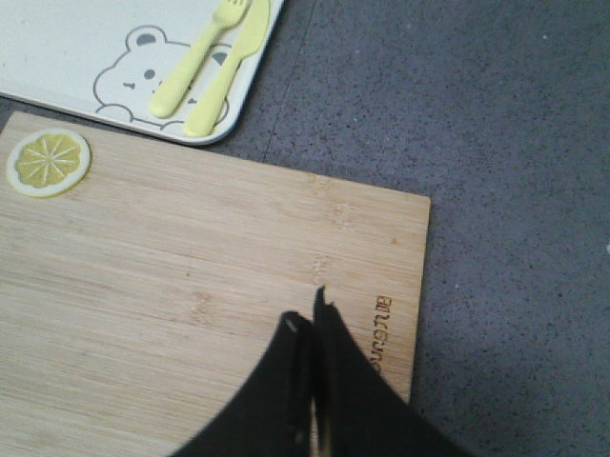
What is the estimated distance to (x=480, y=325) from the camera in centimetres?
33.1

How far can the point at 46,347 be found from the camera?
0.979 ft

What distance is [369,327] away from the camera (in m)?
0.311

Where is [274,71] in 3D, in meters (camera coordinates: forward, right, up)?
(0.417, -0.025, 0.129)

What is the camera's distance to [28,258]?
32.1 centimetres

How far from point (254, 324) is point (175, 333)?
51 mm

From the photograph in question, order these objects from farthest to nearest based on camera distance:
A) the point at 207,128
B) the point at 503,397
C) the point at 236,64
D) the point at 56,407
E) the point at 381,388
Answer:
the point at 236,64 → the point at 207,128 → the point at 503,397 → the point at 56,407 → the point at 381,388

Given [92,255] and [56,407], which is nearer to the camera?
[56,407]

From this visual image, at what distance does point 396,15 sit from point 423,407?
349mm

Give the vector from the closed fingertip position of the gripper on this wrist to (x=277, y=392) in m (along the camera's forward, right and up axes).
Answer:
(-0.039, -0.007, 0.003)

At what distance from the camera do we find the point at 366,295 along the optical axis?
31.9 cm

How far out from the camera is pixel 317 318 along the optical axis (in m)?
0.113

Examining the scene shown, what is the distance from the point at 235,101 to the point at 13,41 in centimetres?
20.3

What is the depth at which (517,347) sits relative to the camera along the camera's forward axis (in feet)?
1.069

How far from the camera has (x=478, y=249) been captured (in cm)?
35.5

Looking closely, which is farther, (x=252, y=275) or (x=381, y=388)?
(x=252, y=275)

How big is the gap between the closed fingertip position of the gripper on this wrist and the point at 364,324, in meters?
0.203

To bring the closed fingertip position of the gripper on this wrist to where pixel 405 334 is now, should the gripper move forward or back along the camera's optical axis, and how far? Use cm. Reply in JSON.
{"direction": "forward", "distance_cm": 19.3}

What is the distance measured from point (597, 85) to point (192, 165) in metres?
0.366

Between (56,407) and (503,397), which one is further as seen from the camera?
(503,397)

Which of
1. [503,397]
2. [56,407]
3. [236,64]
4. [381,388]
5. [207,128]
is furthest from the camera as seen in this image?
[236,64]

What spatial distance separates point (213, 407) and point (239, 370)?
1.01 inches

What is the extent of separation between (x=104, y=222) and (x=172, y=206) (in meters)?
0.048

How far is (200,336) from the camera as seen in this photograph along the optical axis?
0.304 meters

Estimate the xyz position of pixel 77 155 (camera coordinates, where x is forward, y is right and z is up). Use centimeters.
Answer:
(35.0, -16.6, 4.6)

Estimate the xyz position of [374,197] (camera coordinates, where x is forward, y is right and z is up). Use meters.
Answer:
(0.349, 0.054, 0.015)

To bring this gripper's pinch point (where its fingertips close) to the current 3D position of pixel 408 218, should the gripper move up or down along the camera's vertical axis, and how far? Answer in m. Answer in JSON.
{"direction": "up", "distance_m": 0.031}
